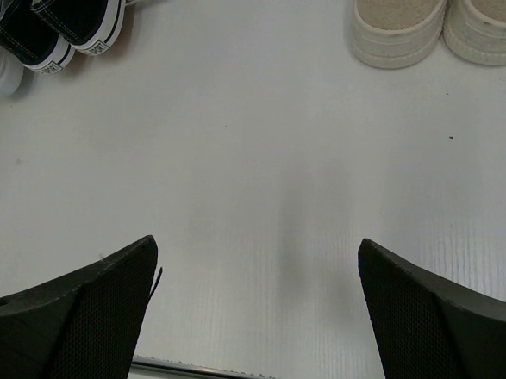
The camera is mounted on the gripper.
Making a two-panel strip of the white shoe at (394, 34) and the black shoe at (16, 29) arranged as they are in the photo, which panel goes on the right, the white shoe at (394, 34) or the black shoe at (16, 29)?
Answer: the white shoe
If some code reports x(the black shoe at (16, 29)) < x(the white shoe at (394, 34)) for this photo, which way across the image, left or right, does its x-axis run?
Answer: right
